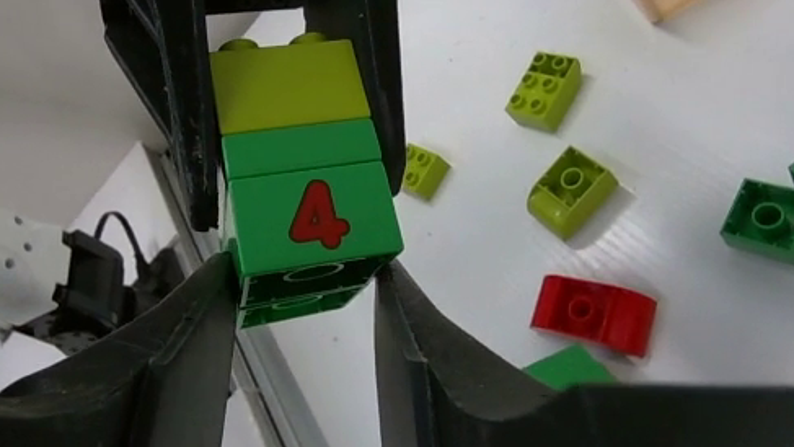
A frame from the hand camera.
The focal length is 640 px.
Give the depth of the lime brick at pixel column 304, row 82 relative to the camera. Roughly 5.2 inches.
Tell me how long the lime brick at pixel column 304, row 82 is, end to end. Approximately 1.2 inches.
